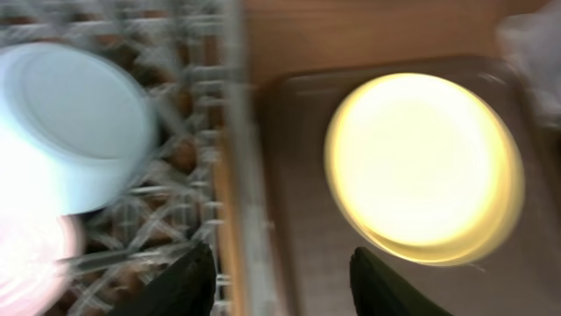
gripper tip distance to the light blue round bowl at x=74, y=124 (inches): 6.1
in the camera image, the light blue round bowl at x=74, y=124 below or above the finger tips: above
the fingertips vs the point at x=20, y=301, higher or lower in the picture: higher
